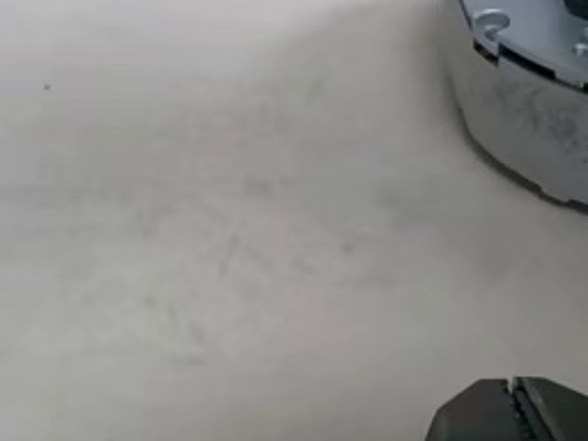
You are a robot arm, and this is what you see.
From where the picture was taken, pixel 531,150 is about 15.9 cm away.
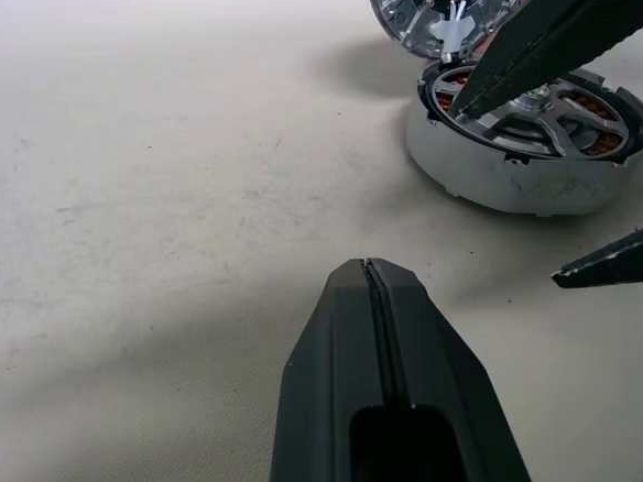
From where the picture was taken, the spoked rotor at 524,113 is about 16.8 cm away.
